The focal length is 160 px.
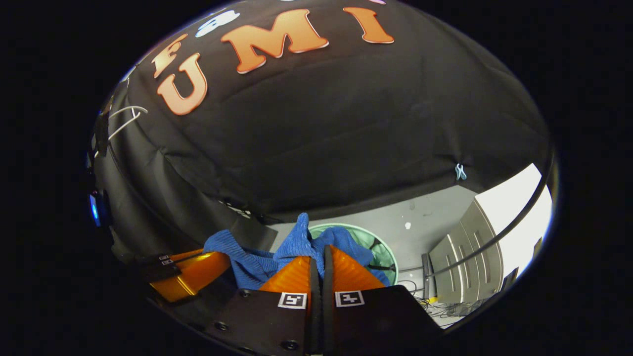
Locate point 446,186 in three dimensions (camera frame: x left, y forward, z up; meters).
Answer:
(-0.979, 0.917, -0.037)

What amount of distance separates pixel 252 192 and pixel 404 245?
99.9 cm

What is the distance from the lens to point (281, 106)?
1.769 feet

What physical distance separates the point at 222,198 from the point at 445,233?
4.665 ft

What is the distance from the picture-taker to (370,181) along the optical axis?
3.008 feet

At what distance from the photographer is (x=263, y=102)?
0.513 metres

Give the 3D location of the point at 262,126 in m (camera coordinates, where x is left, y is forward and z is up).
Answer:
(0.233, 0.600, 0.265)

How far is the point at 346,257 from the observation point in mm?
119

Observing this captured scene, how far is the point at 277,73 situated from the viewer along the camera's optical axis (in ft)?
1.413

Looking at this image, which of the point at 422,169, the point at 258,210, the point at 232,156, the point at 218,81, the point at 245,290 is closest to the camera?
the point at 245,290

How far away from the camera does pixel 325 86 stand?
0.491 metres

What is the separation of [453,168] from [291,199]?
1216 mm

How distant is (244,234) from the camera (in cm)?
96.1

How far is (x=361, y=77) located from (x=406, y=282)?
1.146 m

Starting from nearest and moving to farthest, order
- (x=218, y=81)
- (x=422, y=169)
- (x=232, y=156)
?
1. (x=218, y=81)
2. (x=232, y=156)
3. (x=422, y=169)

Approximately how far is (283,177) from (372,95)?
63.7 cm

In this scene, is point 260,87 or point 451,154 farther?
point 451,154

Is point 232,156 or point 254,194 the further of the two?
point 254,194

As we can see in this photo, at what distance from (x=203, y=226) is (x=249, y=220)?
0.344m

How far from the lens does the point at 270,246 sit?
109.2 centimetres

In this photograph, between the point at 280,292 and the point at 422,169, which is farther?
the point at 422,169

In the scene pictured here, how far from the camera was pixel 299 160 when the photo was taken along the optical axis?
0.759m

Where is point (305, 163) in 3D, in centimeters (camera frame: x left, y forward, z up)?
(6.3, 77.6, 10.6)
